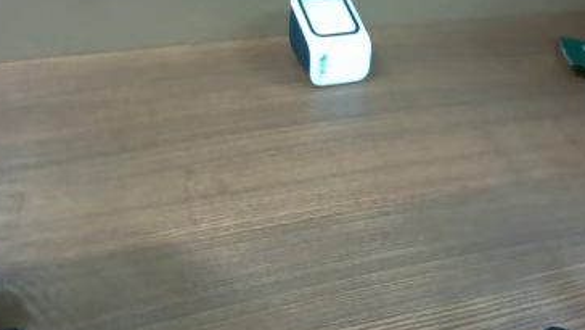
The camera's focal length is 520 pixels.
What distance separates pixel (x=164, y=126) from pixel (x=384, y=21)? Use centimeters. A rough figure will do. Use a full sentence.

The direct distance between pixel (x=164, y=126) and pixel (x=384, y=21) works out to 42 cm.

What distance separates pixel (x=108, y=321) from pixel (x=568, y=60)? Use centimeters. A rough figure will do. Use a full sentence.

The direct distance between pixel (x=108, y=321) and pixel (x=568, y=60) works out to 74 cm.

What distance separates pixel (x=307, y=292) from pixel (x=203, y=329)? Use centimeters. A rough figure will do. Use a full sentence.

The direct distance between pixel (x=307, y=292) and pixel (x=203, y=329) works out to 9 cm.

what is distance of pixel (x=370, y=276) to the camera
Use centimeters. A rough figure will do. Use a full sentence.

Seen from the camera, pixel (x=370, y=276) lies at a depth of 47 cm.

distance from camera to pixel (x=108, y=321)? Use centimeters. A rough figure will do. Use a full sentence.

From the lens, pixel (x=108, y=321) is about 42 cm away.

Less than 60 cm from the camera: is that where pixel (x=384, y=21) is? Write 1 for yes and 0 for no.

0

